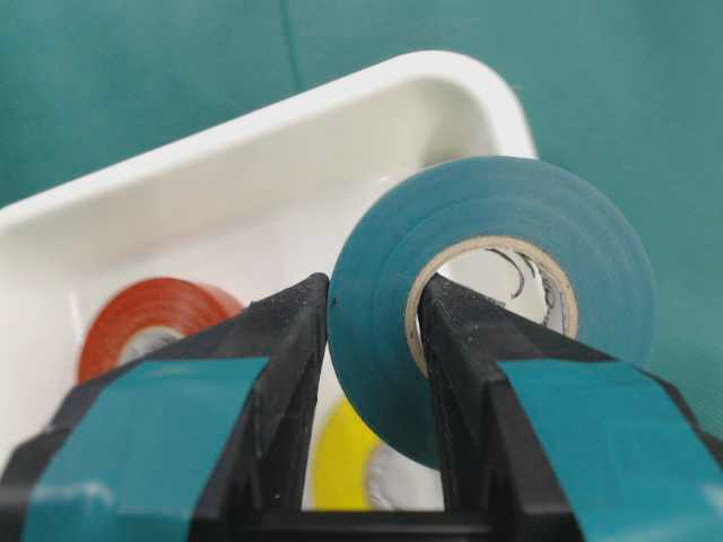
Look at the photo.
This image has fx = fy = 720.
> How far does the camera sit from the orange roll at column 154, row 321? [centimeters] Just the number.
26.5
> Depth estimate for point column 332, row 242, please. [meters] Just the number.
0.268
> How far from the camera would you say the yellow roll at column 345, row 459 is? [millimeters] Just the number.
235
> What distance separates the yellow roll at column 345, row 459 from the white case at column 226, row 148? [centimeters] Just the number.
10.9
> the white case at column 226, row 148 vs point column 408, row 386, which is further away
white case at column 226, row 148
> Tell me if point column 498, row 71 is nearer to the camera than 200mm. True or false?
False.
